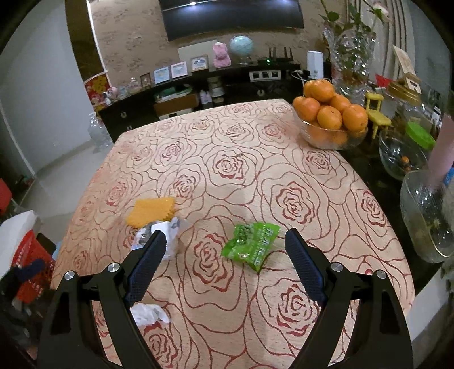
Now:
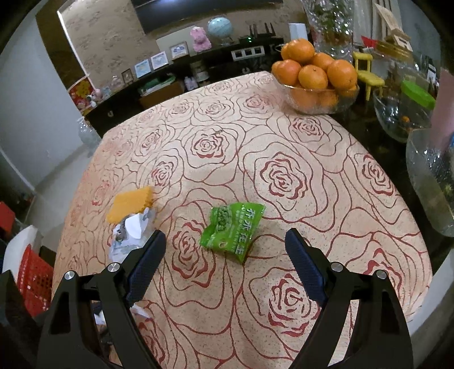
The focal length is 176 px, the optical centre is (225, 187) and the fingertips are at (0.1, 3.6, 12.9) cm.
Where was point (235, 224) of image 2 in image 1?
[256, 240]
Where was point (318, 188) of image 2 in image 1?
[323, 216]
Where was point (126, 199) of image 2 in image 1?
[149, 206]
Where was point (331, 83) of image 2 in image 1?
[345, 125]
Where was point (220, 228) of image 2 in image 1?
[241, 242]
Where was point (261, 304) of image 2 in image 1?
[271, 308]
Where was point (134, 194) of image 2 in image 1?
[158, 202]
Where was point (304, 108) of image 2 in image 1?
[317, 143]
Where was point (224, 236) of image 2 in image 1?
[245, 249]
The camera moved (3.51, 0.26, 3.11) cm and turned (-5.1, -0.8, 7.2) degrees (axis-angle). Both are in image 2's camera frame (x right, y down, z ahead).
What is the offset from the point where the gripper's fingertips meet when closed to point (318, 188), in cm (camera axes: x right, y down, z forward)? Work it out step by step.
In image 1: (323, 216)
Lens distortion: too large to triangulate
Depth: about 19.2 cm
Right of the camera: about 11.3 cm
Down from the camera: about 0.1 cm
Offset = (right, down, depth) - fingertips = (11.3, 0.1, 19.2) - (0.1, 3.6, 12.9) = (11.2, -3.5, 6.3) cm
Is that point where the fingertips would close? no
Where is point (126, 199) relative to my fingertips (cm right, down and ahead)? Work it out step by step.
In image 1: (149, 206)
Lens distortion: too large to triangulate
Depth: about 24.0 cm
Right of the camera: about -15.2 cm
Down from the camera: about 1.9 cm
Offset = (right, down, depth) - fingertips = (-15.2, 1.9, 24.0) - (0.1, 3.6, 12.9) = (-15.3, -1.7, 11.1) cm
Is that point where the fingertips would close? no
